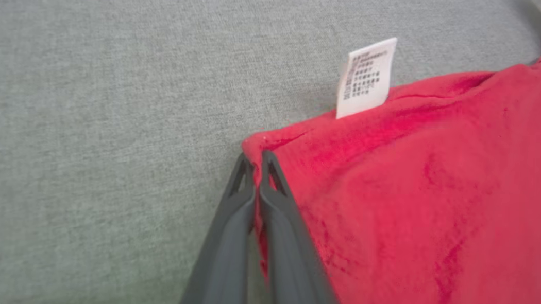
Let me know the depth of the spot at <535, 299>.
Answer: 11.5 cm
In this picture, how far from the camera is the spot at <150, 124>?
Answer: 11.3 cm
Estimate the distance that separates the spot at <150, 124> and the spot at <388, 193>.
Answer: 11.4 cm
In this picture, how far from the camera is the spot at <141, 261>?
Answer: 9.6 cm
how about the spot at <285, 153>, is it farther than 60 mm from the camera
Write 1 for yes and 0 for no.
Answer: 1
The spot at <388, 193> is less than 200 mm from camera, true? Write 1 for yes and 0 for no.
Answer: 1
